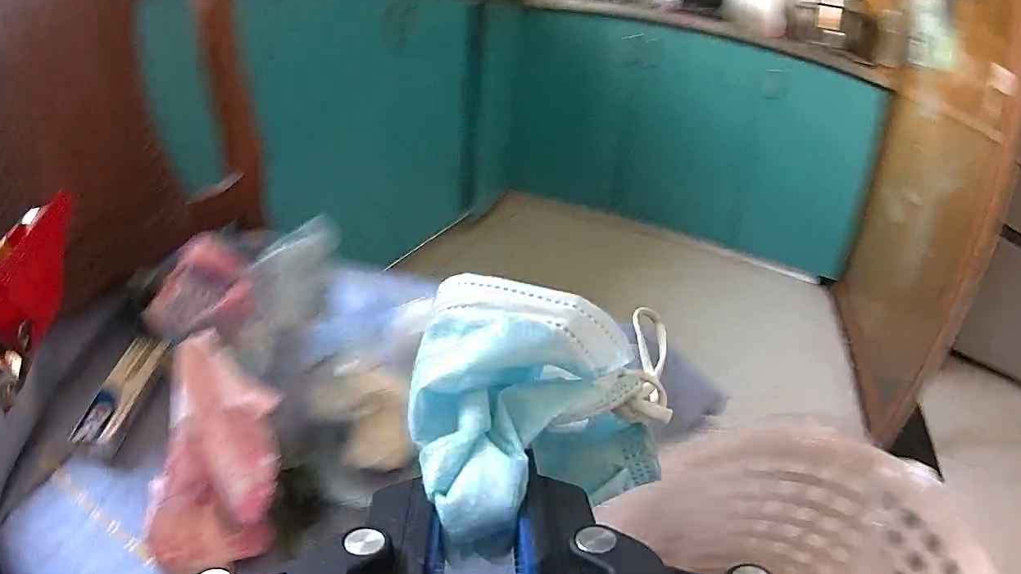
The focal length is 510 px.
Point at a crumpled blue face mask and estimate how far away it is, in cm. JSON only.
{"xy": [492, 393], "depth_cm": 10.7}
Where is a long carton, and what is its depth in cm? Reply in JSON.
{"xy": [123, 393], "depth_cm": 29.2}
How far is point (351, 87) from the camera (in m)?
0.95
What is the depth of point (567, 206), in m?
1.82
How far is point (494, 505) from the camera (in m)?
0.09
